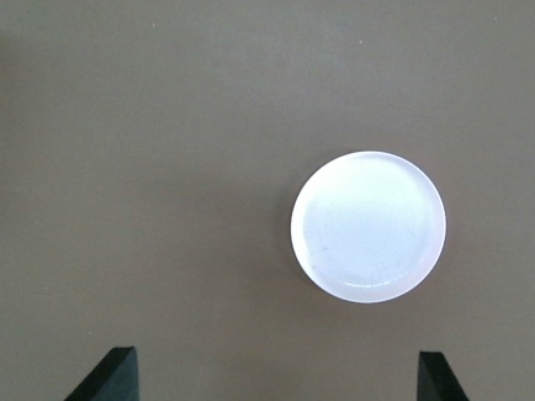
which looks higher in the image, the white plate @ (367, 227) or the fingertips the white plate @ (367, 227)
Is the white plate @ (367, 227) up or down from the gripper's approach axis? down
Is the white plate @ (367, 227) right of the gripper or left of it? right
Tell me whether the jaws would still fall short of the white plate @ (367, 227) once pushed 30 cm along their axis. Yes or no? yes
